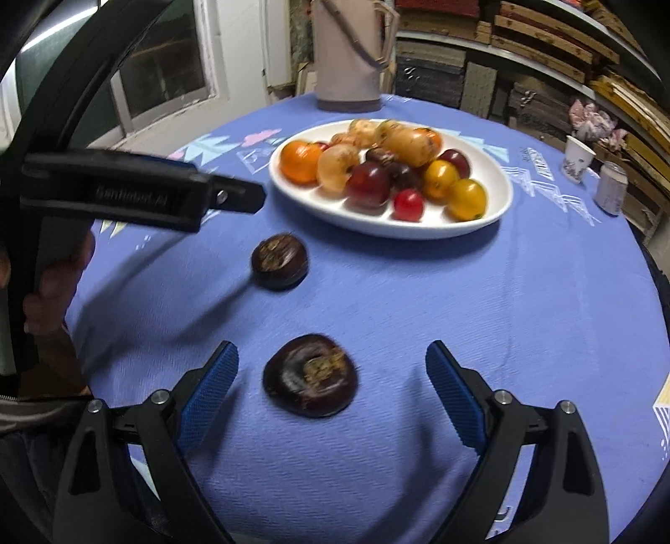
(1) From where this photo was taken, how far away is the larger dark chestnut @ column 310, row 376 (millimeters)? No need to be exact. Leave out the unit.
Solution: 115
(2) From where this photo was taken, how far away is the smaller chestnut @ column 280, row 265 (millimeters)? No need to be exact. Leave out the unit.
Solution: 164
(3) From where this photo was taken, how far away is the white plate (millimeters)? No need to be exact. Leave out the unit.
Solution: 159
(4) From where this photo was taken, how far away is the beige thermos jug (millimeters)? No need to be exact. Leave out the unit.
Solution: 393
(5) From where this photo was taken, how far away is the orange @ column 298, row 159 (millimeters)? No need to be exact. Leave out the unit.
Solution: 225
(6) Wider than 80 mm? I mean the smaller chestnut @ column 280, row 265. Yes or no?
Solution: no
